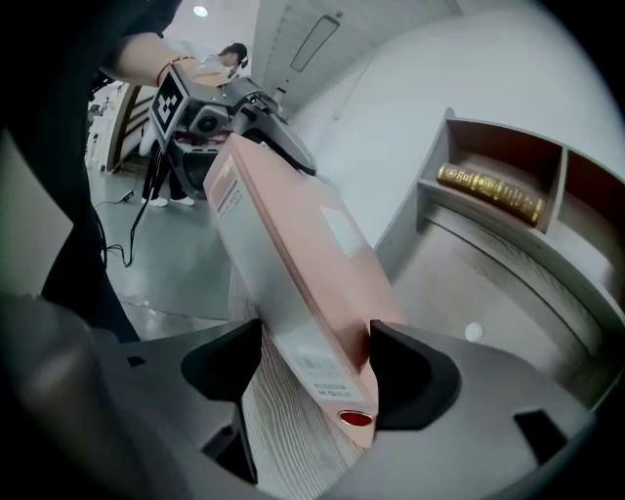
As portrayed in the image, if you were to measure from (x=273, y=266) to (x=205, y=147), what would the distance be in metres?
0.151

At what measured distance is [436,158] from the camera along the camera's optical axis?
28.7 centimetres

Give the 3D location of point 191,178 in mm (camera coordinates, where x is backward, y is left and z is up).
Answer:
(-116, 123, 73)

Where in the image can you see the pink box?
[293, 255]

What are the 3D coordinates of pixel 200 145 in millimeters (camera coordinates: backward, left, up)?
(-109, 113, 105)

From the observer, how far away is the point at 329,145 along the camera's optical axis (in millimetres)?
1048

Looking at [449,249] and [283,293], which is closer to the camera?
[283,293]

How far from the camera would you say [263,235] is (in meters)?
0.081

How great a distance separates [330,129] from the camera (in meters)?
1.102

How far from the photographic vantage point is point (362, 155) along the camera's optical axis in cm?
70.4

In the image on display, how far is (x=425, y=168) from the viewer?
29.2 cm

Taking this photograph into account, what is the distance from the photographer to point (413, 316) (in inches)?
14.37

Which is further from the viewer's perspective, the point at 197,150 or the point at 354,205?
the point at 354,205

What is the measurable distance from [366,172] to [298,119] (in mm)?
2892

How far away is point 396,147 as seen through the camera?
0.523 metres

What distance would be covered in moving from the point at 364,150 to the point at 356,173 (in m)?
0.144

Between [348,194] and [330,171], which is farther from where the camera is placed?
[330,171]

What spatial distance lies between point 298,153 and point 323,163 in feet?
3.589
